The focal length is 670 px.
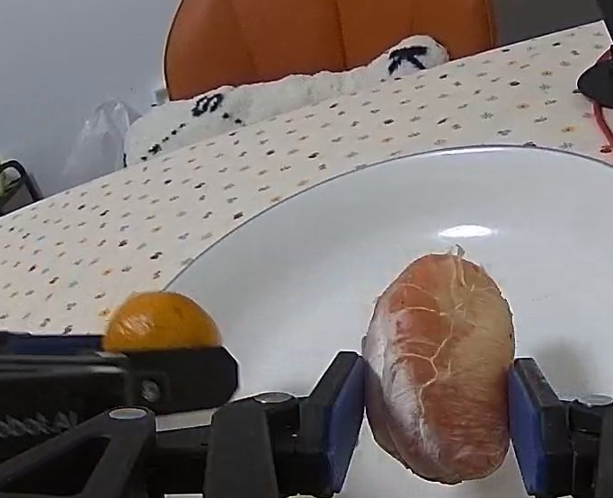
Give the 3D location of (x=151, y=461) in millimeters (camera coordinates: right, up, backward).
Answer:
(-22, -29, -89)

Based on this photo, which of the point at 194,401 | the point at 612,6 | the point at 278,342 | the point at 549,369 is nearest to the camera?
the point at 194,401

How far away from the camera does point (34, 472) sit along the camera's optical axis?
8.0 centimetres

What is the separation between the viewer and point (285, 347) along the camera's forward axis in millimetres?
271

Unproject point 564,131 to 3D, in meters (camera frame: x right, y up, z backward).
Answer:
(0.141, 0.065, -0.347)

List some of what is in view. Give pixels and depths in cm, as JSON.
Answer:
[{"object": "peeled grapefruit segment", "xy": [441, 380], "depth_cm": 12.2}]

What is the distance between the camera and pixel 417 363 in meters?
0.126

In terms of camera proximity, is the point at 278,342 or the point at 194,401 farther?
the point at 278,342

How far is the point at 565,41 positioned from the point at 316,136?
0.650 feet

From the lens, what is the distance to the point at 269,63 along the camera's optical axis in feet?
2.867

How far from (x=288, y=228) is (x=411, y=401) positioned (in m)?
0.181

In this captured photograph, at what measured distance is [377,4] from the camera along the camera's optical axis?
77.2cm

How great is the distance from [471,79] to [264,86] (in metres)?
0.392

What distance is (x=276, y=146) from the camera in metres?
0.484

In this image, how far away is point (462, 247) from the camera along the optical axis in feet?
0.882

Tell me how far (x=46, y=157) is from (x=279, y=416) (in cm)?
202.5

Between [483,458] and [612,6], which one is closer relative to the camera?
[483,458]

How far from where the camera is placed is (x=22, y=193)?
1914 millimetres
